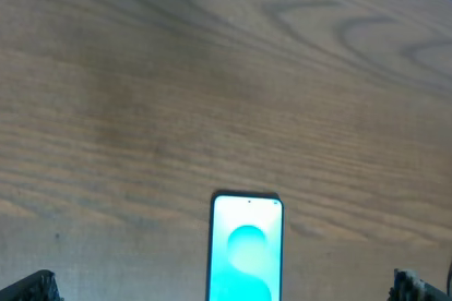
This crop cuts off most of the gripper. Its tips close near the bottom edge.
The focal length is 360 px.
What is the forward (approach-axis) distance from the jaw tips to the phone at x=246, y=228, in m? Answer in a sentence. The forward distance from the fingertips along the approach axis to the phone at x=246, y=228 is 0.217 m.
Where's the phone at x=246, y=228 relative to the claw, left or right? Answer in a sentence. To bring the tool in line with the phone at x=246, y=228, nudge it right.
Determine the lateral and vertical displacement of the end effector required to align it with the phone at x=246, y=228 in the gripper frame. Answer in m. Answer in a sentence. Aligning the claw with the phone at x=246, y=228 in the gripper's frame takes 0.015 m right and 0.132 m down.
